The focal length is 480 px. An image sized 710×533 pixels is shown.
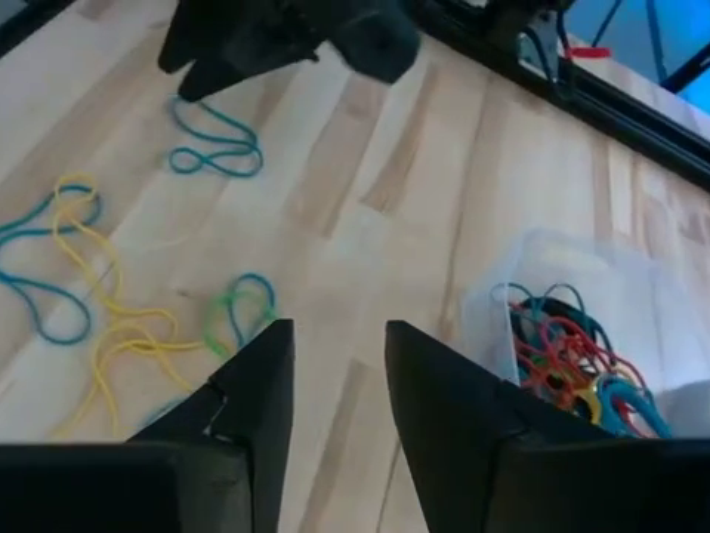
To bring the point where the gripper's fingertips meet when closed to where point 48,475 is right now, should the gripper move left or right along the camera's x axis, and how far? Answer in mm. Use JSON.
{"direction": "left", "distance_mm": 20}

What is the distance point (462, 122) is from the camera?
501 millimetres

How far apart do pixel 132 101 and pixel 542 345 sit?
0.353 m

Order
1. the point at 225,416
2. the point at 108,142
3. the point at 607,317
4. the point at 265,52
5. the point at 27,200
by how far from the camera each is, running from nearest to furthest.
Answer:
the point at 225,416, the point at 265,52, the point at 27,200, the point at 108,142, the point at 607,317

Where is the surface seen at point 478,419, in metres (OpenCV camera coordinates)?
(0.017, 0.021, 0.068)

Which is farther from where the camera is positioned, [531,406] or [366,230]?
[366,230]

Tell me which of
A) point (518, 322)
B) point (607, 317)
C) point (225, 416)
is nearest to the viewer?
point (225, 416)

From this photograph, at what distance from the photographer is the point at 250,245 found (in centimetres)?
33.1

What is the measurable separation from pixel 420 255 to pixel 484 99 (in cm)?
24.3

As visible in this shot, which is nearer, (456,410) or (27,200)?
(456,410)

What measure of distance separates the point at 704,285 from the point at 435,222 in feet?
1.041

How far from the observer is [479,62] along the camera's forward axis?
0.571m

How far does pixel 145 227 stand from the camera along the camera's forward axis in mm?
305

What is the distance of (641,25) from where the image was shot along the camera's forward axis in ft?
9.856

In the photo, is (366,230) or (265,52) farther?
(366,230)

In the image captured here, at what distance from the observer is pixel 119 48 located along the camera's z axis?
0.366 meters

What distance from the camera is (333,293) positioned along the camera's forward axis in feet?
1.119

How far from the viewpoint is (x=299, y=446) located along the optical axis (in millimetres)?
281

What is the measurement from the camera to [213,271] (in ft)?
1.019

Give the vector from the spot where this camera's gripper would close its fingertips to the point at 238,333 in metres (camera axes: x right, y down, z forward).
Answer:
(-0.072, 0.024, 0.188)

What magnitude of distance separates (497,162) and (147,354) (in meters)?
0.377

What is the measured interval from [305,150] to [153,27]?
0.170 metres

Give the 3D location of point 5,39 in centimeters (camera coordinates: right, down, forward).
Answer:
(-25.7, -16.8, 32.5)

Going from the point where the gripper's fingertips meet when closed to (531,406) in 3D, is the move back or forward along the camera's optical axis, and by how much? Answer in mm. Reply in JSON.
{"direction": "back", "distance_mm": 38}

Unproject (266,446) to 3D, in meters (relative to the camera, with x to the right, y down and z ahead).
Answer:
(-0.012, 0.024, 0.064)

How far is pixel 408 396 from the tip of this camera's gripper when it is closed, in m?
0.021

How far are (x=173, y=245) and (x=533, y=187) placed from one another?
13.97 inches
